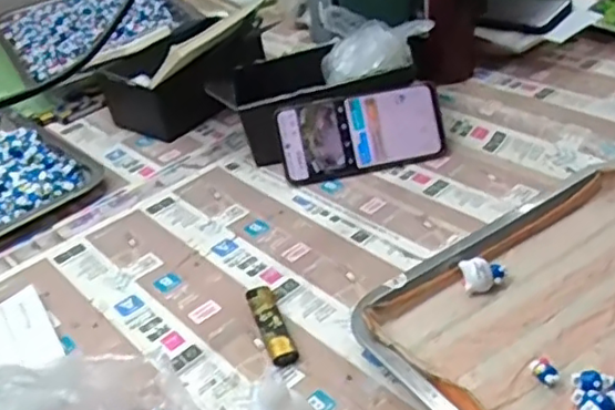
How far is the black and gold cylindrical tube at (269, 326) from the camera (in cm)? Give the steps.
Opposite edges: (256, 286), (288, 365)
Real size parallel to the image plane ~ 6.4 cm
Apparent size = sqrt((288 - 256)**2 + (365 - 286)**2) = 85 px
Focal length ~ 670 px
Distance = focal length * real size / apparent size = 670 * 6.4 / 85 = 50.4 cm
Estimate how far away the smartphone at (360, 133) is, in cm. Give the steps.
Opposite edges: (281, 148), (442, 117)
Real size parallel to the image plane ~ 16.7 cm
Apparent size = sqrt((442 - 281)**2 + (148 - 117)**2) = 164 px
Distance = focal length * real size / apparent size = 670 * 16.7 / 164 = 68.2 cm
